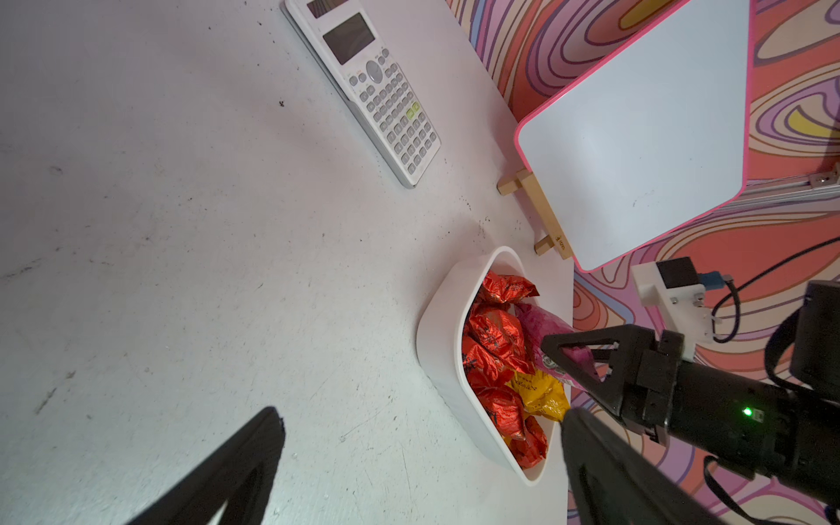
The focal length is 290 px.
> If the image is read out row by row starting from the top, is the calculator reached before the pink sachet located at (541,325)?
yes
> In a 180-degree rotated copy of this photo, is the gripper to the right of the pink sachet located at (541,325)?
yes
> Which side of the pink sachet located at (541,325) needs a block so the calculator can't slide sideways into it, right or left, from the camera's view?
left
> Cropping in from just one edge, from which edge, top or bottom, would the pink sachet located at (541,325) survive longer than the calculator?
top
